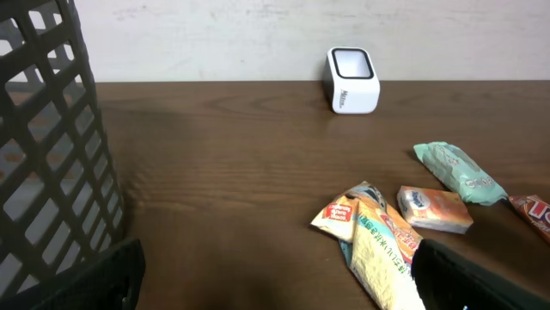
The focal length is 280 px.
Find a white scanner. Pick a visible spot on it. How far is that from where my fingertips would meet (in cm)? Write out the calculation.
Where the fingertips would meet: at (274, 254), depth ≈ 9.5 cm
White scanner: at (352, 79), depth ≈ 50.0 cm
Ahead = object depth - fingertip depth = 50.0 - 9.5 = 40.5 cm
Right of the fingertips ≈ 13.7 cm
Down from the fingertips ≈ -17.0 cm
Straight-line distance = sqrt(ahead^2 + right^2 + down^2) = sqrt(40.5^2 + 13.7^2 + (-17.0)^2) = 46.0 cm
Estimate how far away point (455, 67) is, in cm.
65.4
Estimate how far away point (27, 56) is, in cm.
14.2
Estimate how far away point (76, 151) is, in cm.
19.5
